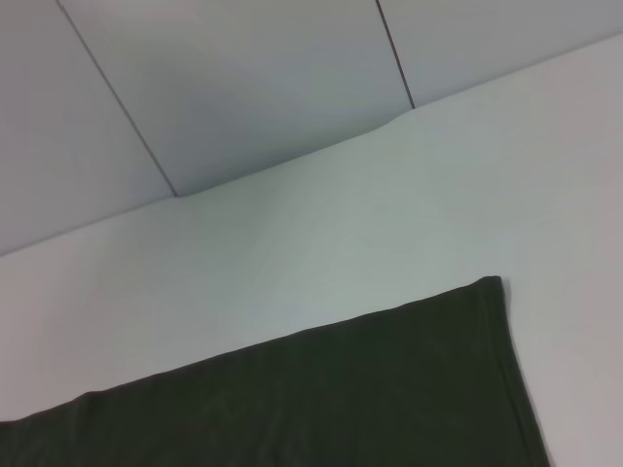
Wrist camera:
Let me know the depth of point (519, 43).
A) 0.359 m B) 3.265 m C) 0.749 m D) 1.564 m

C) 0.749 m

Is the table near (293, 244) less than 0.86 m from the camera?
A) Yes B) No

A) Yes

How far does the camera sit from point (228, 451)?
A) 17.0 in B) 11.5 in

A) 17.0 in

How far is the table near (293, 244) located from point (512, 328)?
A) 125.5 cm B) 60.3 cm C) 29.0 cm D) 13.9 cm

C) 29.0 cm

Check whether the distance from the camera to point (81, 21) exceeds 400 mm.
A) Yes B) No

A) Yes

